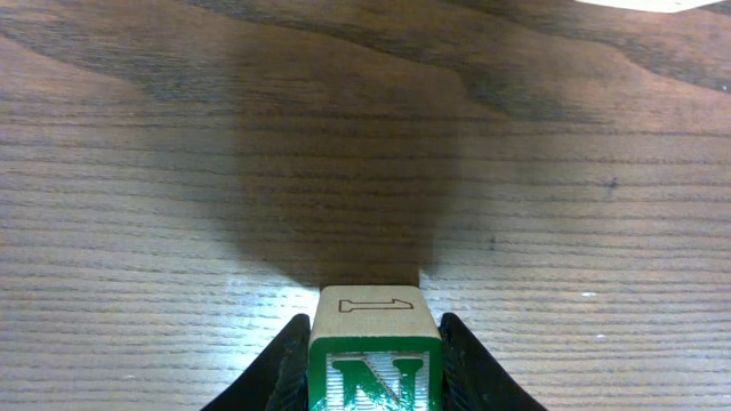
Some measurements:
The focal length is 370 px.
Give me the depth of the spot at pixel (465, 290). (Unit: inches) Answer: about 4.4 in
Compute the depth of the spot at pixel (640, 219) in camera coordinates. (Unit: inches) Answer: about 4.3 in
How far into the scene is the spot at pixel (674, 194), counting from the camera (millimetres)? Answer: about 109 mm
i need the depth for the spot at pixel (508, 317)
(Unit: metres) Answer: about 0.117 m
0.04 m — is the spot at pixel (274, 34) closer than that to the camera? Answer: no
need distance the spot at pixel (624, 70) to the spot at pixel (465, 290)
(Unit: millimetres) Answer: about 74 mm
